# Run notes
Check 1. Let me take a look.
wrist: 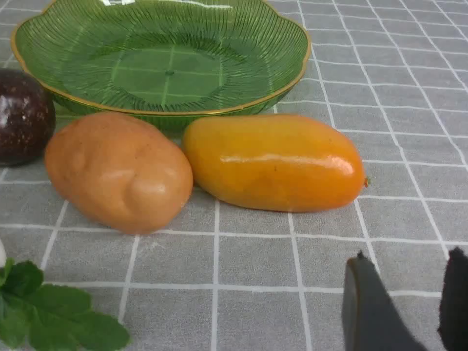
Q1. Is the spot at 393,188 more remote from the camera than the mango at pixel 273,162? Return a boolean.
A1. True

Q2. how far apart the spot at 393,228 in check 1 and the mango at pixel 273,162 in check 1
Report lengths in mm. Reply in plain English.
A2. Straight-line distance, the spot at 393,228 in check 1 to the mango at pixel 273,162 in check 1: 95 mm.

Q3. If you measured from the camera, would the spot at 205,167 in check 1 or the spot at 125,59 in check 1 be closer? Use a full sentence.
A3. Between the spot at 205,167 in check 1 and the spot at 125,59 in check 1, the one that comes first in depth is the spot at 205,167 in check 1.

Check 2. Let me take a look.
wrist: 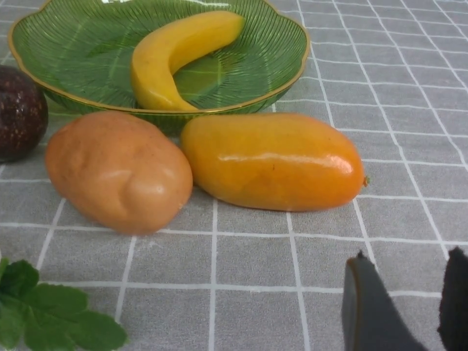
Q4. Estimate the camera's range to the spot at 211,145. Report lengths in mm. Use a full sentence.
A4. Seen from the camera, the spot at 211,145 lies at a depth of 271 mm.

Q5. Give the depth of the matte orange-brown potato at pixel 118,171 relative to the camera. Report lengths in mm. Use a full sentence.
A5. From the viewpoint of this photo, the matte orange-brown potato at pixel 118,171 is 234 mm away.

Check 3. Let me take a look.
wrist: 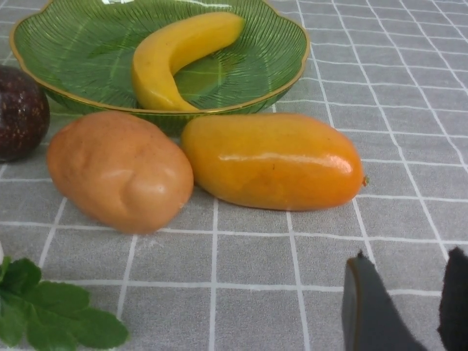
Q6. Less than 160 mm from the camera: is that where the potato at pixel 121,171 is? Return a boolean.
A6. False

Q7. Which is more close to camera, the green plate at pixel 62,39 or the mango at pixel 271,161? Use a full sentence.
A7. When the green plate at pixel 62,39 and the mango at pixel 271,161 are compared by distance to the camera, the closer is the mango.

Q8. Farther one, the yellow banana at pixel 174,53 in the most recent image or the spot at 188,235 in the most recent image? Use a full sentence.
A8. Of the yellow banana at pixel 174,53 in the most recent image and the spot at 188,235 in the most recent image, the one farther from the camera is the yellow banana at pixel 174,53 in the most recent image.

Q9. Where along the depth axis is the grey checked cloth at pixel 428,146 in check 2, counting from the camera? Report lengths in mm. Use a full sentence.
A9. The distance from the camera to the grey checked cloth at pixel 428,146 in check 2 is 356 mm.

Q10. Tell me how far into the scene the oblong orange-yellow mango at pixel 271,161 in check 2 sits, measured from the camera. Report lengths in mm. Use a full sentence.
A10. The range from the camera to the oblong orange-yellow mango at pixel 271,161 in check 2 is 263 mm.

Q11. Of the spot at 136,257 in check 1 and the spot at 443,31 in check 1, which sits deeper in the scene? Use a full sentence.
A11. Between the spot at 136,257 in check 1 and the spot at 443,31 in check 1, the object deeper in the scene is the spot at 443,31 in check 1.

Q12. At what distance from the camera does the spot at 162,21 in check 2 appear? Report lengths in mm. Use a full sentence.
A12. Looking through the camera, the spot at 162,21 in check 2 is about 462 mm away.

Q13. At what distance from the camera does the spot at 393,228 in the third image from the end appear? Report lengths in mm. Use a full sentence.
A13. Along the camera's viewing axis, the spot at 393,228 in the third image from the end is 291 mm out.

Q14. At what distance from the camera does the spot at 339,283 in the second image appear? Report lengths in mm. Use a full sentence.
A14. The camera is separated from the spot at 339,283 in the second image by 254 mm.

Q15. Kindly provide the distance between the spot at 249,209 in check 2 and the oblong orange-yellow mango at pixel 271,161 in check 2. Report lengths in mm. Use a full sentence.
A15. The vector from the spot at 249,209 in check 2 to the oblong orange-yellow mango at pixel 271,161 in check 2 has a length of 45 mm.

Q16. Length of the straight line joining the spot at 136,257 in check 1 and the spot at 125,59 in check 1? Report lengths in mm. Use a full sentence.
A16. From the spot at 136,257 in check 1 to the spot at 125,59 in check 1 it is 233 mm.

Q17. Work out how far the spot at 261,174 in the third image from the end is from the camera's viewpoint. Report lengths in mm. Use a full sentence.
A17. The estimated depth of the spot at 261,174 in the third image from the end from the camera is 266 mm.

